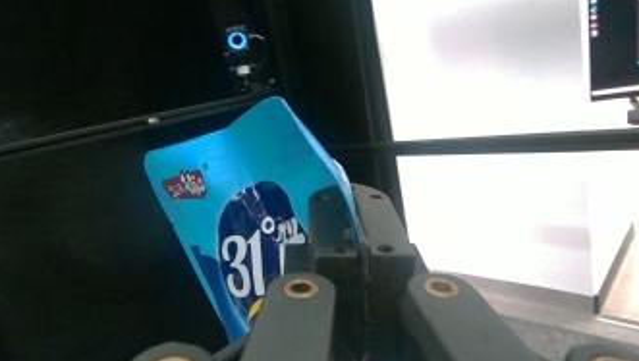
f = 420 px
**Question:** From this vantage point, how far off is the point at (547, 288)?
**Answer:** The point at (547, 288) lies at roughly 1.64 m from the camera.

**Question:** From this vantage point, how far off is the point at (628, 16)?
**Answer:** The point at (628, 16) lies at roughly 1.28 m from the camera.

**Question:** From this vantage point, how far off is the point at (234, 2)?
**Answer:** The point at (234, 2) lies at roughly 1.45 m from the camera.

